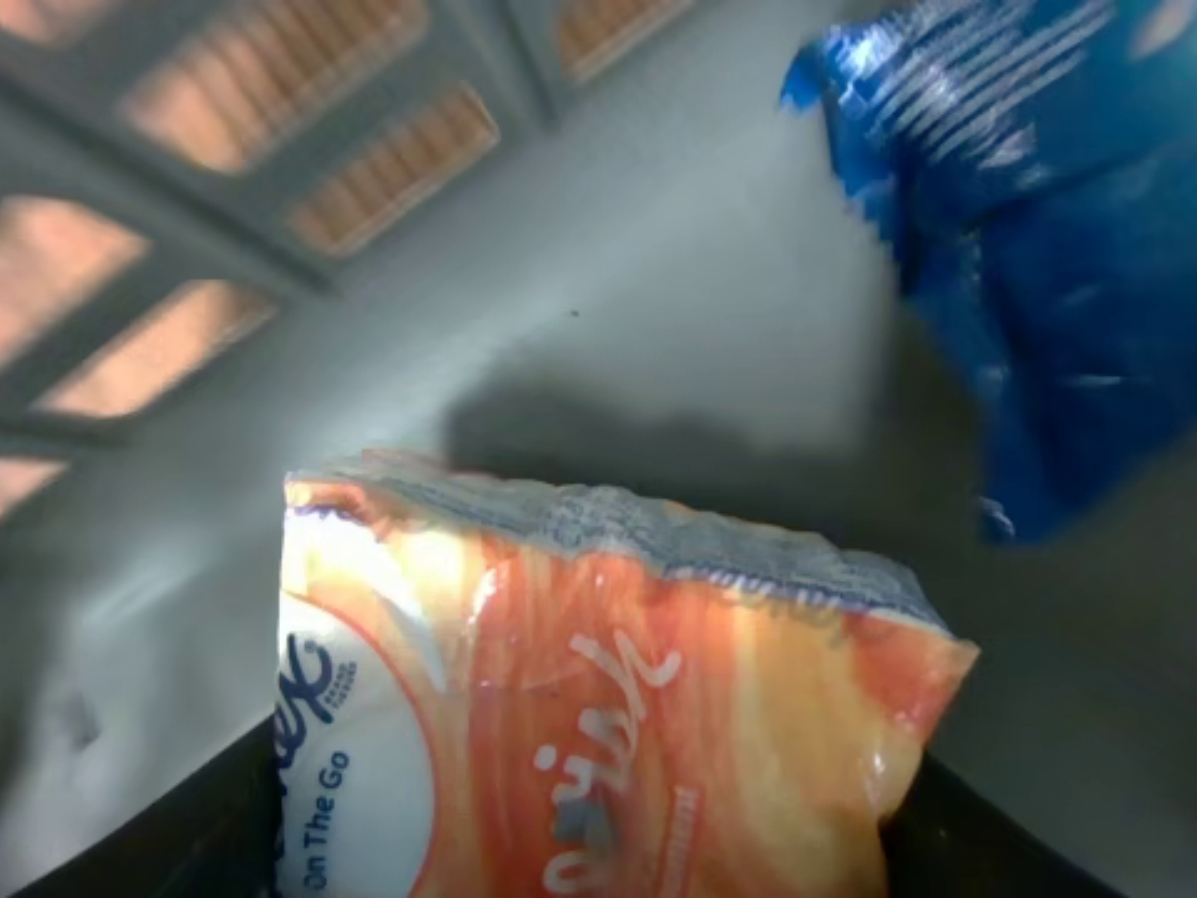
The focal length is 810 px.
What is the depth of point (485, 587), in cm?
7.2
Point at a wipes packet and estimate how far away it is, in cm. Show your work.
Position in the image: (619, 687)
Edges: (281, 673), (956, 683)
Size in pixels = sqrt((956 - 281)**2 + (683 - 673)**2) = 675 px
Real size ~ 6.0 cm
Distance = focal length * real size / size in pixels = 810 * 6.0 / 675 = 7.2 cm
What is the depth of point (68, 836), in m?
0.127
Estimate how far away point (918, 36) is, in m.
0.086
